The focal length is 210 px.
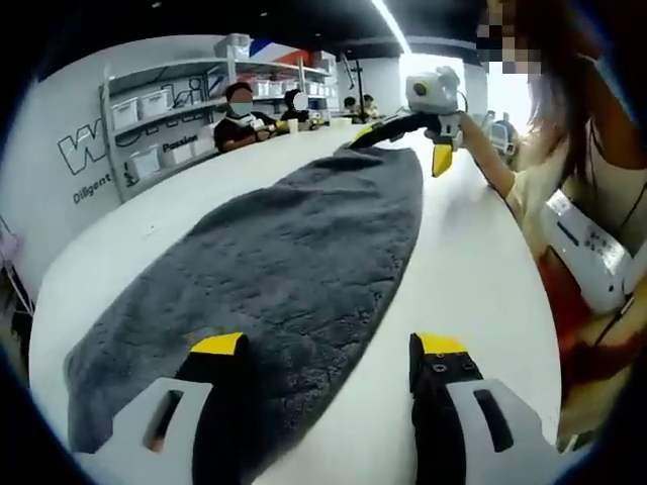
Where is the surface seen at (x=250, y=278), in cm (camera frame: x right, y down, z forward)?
(-6.9, 3.2, 18.1)

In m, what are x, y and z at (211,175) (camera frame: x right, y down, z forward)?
(-0.372, -0.215, 0.595)

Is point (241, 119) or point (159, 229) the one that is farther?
point (241, 119)

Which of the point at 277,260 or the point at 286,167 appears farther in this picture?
the point at 286,167

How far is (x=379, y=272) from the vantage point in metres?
0.172

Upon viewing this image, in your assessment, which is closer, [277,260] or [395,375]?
[395,375]

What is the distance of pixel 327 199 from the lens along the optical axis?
0.288 meters

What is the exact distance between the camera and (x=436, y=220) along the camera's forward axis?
247mm

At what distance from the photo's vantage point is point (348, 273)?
17.5 centimetres

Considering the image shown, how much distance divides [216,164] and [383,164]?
0.693 meters

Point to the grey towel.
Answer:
(294, 273)

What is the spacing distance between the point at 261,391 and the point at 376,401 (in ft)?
0.218

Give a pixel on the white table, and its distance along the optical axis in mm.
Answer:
(475, 273), 166 mm

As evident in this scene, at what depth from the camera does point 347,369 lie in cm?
11.4

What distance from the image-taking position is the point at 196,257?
21.1 centimetres

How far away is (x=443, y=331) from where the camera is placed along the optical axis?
0.126 m

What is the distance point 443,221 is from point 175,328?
0.311 metres

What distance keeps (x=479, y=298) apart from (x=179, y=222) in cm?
43.7

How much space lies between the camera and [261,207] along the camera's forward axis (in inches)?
10.78
